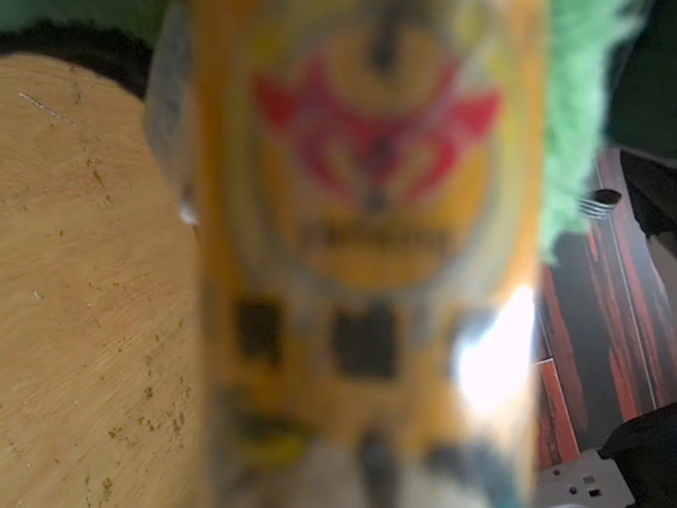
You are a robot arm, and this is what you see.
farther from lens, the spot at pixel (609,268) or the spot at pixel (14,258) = The spot at pixel (609,268).
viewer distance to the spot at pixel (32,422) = 32.4 cm.
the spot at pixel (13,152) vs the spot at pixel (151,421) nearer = The spot at pixel (13,152).
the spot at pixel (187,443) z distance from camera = 47.1 cm.
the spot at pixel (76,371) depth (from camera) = 37.0 cm.
